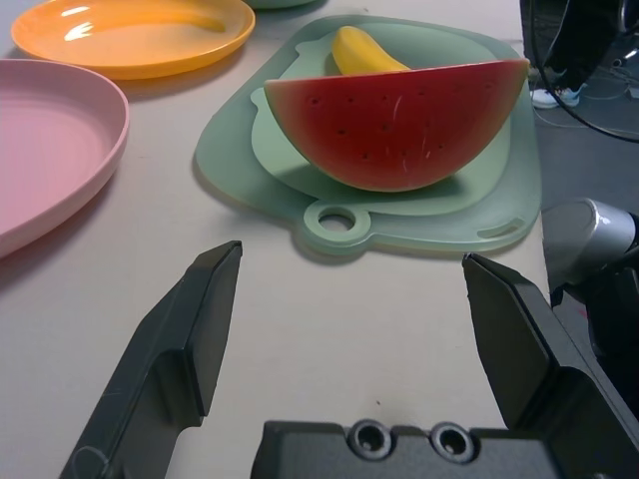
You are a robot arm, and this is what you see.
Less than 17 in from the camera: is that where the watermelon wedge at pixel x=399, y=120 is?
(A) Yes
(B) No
A
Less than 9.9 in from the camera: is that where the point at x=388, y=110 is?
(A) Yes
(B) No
A
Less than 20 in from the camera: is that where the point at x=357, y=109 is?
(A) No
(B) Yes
B
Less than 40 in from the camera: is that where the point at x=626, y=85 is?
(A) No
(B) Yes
A
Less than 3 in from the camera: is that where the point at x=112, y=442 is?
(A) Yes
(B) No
A
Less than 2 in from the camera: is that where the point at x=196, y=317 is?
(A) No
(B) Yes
A
